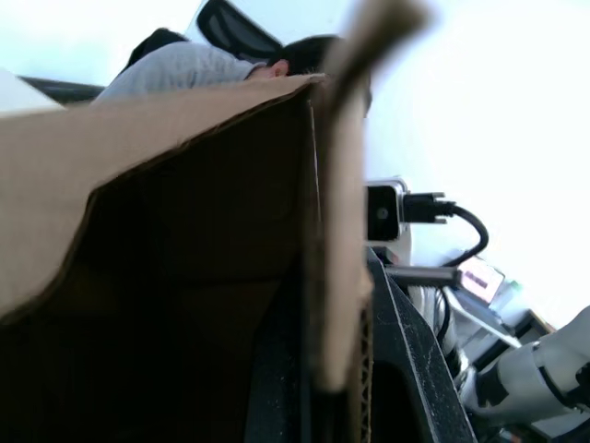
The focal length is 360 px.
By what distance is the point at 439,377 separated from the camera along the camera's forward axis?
0.06 meters

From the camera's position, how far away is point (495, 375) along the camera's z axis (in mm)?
355

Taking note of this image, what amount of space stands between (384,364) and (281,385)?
0.059 ft

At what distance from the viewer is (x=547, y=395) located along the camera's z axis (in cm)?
31.0

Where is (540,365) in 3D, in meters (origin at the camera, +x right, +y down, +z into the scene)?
(0.219, 0.130, 0.320)

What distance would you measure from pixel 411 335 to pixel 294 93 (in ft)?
0.17

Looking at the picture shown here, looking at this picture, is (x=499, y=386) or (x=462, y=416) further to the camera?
(x=499, y=386)

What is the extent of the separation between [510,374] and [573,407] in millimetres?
51

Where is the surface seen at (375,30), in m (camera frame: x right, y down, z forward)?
(0.015, -0.034, 0.066)

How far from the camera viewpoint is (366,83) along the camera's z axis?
71mm

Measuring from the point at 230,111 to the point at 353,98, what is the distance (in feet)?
0.08

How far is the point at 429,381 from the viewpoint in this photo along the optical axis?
61 mm

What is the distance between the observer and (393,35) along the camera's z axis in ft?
0.21

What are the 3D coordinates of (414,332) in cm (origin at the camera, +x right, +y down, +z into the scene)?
(2.2, 2.1, 6.8)

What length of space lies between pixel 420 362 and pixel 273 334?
0.086 ft

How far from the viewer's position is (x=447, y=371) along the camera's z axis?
0.06m

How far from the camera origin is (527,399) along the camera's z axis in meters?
0.32

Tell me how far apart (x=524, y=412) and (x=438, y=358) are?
0.35m

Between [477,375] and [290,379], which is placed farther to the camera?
[477,375]

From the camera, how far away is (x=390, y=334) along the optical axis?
0.213 feet
